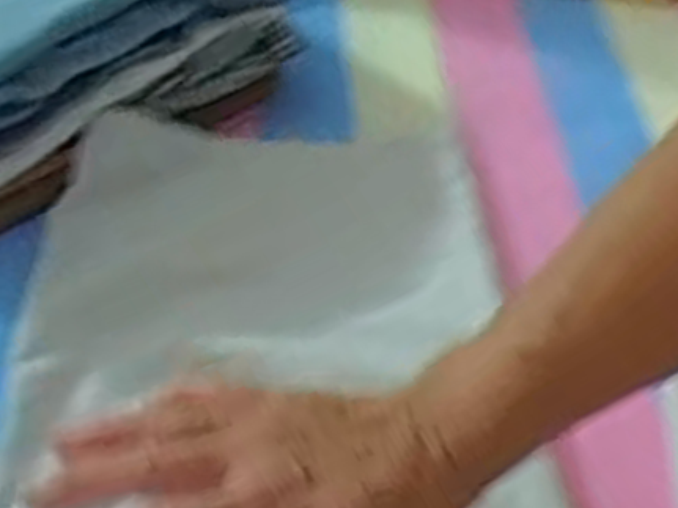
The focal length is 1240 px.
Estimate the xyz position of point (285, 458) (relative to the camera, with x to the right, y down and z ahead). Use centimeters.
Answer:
(-1.8, 6.9, 41.8)

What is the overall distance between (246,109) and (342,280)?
127 millimetres

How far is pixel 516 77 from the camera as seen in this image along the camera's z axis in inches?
28.00

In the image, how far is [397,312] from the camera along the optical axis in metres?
0.580

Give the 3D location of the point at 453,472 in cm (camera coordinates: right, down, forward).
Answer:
(3.8, 7.2, 40.7)

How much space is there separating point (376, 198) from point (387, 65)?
0.111m

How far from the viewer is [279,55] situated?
677 mm

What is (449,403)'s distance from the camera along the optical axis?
414mm

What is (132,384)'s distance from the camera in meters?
0.529

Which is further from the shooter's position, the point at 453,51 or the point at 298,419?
the point at 453,51

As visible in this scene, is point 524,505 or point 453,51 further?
point 453,51

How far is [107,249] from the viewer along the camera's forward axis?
590 millimetres

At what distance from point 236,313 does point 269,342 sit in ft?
0.070

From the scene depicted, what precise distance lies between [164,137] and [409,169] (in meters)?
0.130

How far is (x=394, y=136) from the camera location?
2.258 feet

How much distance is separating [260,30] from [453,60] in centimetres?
11.3

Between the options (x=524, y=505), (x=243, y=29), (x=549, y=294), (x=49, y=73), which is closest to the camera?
(x=549, y=294)

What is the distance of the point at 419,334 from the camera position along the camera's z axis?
1.881 ft

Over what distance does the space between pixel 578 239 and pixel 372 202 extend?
0.796 feet

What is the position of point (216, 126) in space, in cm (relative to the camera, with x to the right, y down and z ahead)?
(-6.5, -6.7, 65.6)

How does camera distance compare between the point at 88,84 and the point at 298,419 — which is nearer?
the point at 298,419

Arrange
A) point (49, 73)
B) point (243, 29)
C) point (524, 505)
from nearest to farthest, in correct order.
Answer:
point (524, 505), point (49, 73), point (243, 29)

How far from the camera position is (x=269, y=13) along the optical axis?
0.678 m
